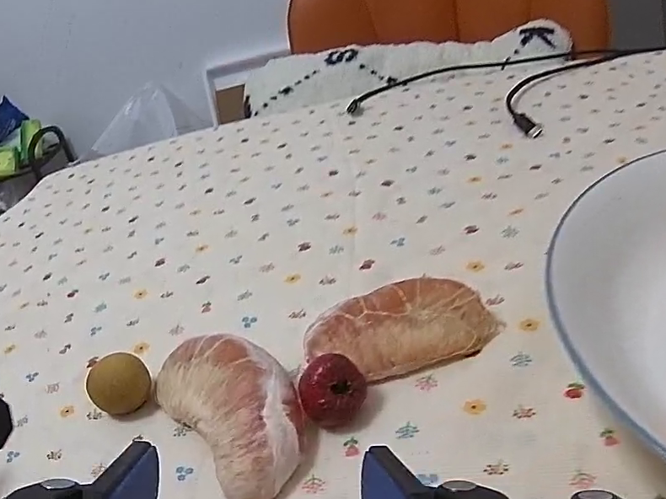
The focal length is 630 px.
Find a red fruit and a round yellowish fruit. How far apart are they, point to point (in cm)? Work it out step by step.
Red fruit: pixel (331, 390), depth ≈ 21.8 cm
Round yellowish fruit: pixel (119, 383), depth ≈ 25.9 cm
Offset across the image ≈ 8.4 cm
Depth offset = 25.9 − 21.8 = 4.1 cm
Distance = √(offset across the image² + depth offset²) = √(8.4² + 4.1²) = 9.3 cm
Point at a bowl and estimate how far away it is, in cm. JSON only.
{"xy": [646, 289], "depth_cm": 21.5}
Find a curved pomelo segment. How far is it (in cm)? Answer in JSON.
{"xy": [241, 415], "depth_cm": 22.2}
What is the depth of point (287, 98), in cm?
84.9
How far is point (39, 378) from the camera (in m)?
0.309
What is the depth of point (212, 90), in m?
1.727
